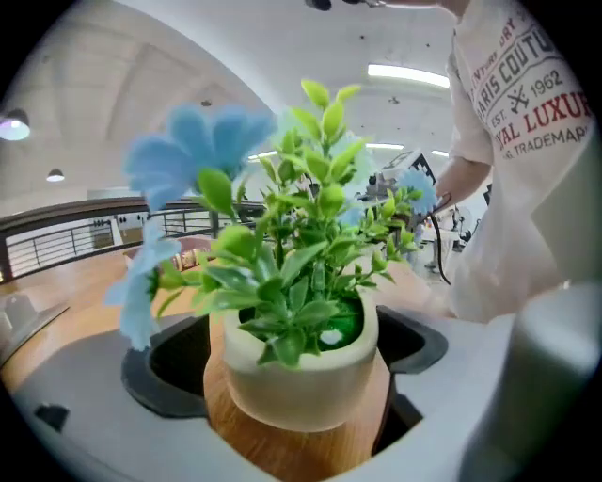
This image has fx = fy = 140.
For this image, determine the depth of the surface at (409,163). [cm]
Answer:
Depth: 14.3 cm.
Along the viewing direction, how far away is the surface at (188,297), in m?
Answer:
The camera is 0.183 m from the surface at (188,297).
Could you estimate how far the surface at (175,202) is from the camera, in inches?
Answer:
Estimated at 25.3 in.
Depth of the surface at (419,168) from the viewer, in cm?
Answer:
Roughly 14.4 cm from the viewpoint.
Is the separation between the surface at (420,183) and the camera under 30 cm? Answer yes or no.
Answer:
yes
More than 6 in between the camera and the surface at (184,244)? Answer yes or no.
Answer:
yes
